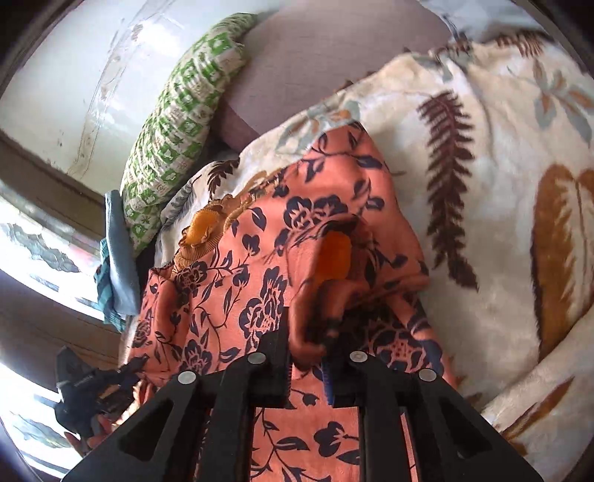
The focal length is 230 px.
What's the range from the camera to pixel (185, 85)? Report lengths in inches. Maybe 11.2 in.
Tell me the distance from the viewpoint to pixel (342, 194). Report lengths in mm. Roughly 181 mm from the viewpoint.
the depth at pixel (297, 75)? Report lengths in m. It's roughly 0.317 m from the lens.
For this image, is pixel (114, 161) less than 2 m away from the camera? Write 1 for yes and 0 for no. 1
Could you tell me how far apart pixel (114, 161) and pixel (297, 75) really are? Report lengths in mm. 979 mm or so.
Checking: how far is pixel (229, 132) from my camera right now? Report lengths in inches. 16.7 in, roughly.
